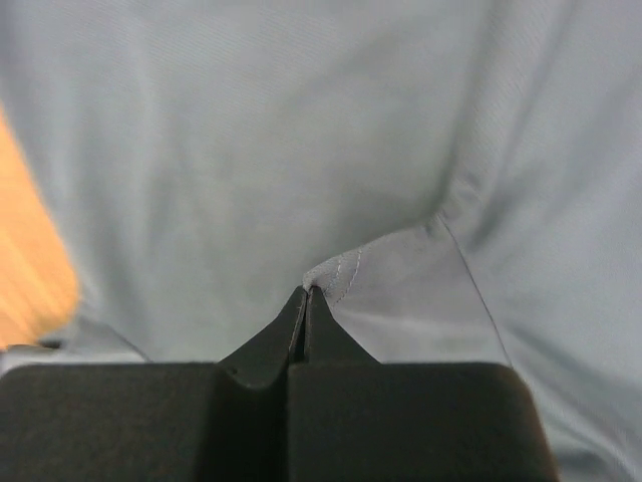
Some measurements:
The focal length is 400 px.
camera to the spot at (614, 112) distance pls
~14.6 cm
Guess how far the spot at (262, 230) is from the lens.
~18.9 cm
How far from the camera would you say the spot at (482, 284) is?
~17.7 cm
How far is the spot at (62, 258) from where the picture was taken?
~21.7 cm
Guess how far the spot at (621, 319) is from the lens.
~16.9 cm
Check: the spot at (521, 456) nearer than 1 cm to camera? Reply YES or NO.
NO
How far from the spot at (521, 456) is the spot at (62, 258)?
~24.7 cm
